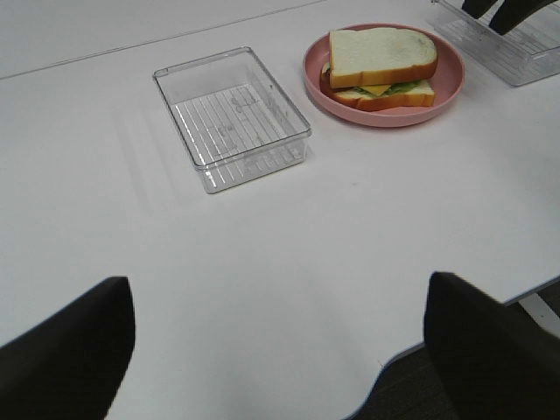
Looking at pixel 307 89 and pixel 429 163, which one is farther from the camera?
pixel 307 89

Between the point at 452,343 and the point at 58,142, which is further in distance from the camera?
the point at 58,142

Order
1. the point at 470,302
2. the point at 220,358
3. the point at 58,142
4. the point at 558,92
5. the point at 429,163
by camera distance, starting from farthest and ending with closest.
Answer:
the point at 558,92 > the point at 58,142 > the point at 429,163 > the point at 220,358 > the point at 470,302

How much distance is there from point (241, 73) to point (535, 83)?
0.40 m

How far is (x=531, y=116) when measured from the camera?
0.54 m

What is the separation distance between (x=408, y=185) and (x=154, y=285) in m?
0.28

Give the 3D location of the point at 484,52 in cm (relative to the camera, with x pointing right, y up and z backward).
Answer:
(28.5, 19.2, -60.3)

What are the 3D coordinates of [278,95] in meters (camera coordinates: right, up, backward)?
(0.000, 0.114, -0.519)

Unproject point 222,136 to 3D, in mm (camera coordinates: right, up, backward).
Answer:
(-69, 68, -534)

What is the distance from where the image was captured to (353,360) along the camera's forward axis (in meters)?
0.35

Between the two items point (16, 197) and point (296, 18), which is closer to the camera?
point (16, 197)

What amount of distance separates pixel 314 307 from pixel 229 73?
0.35 meters

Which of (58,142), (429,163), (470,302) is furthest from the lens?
(58,142)

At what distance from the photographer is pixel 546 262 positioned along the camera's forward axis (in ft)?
1.32

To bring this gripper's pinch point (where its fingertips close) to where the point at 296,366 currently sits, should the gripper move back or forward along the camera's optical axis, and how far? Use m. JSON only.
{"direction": "forward", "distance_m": 0.227}

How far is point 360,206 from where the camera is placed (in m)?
0.45

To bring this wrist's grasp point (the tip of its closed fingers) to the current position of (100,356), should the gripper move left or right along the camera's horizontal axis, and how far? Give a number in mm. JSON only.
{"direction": "left", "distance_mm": 41}

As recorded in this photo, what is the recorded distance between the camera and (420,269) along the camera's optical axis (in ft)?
1.32

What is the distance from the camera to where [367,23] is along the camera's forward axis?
641 millimetres

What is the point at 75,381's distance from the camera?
3.50 inches

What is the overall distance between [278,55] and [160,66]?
175mm

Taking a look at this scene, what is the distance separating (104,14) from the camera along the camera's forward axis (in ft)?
2.44

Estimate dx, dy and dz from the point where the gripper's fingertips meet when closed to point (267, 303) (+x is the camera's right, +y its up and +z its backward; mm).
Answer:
(-10, -68, -264)

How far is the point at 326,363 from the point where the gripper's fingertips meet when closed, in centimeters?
25.5

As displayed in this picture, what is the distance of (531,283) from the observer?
390 millimetres

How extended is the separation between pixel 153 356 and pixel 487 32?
565 mm

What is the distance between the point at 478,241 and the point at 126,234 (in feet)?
1.14
